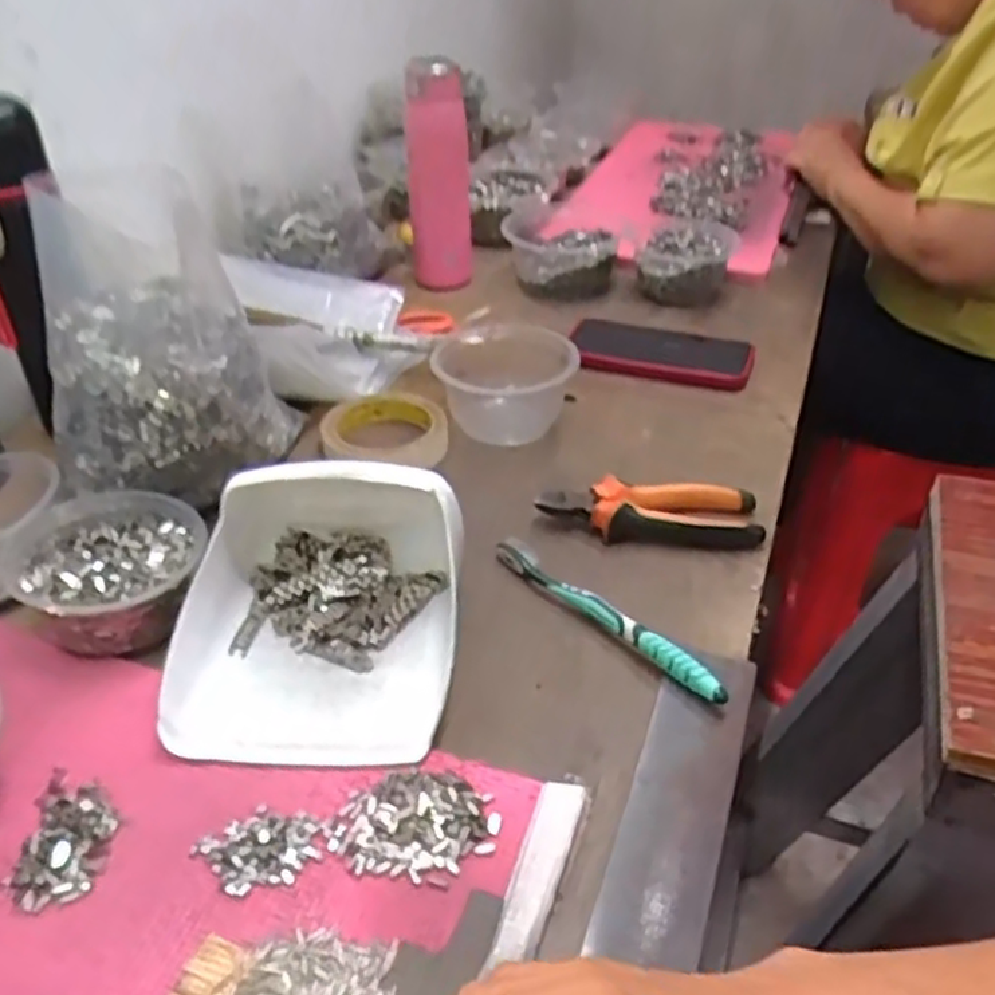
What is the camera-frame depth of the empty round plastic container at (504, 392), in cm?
77.0
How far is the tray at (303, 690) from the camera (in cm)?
52.1
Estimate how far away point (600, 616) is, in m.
0.55
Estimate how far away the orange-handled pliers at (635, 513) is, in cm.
64.0
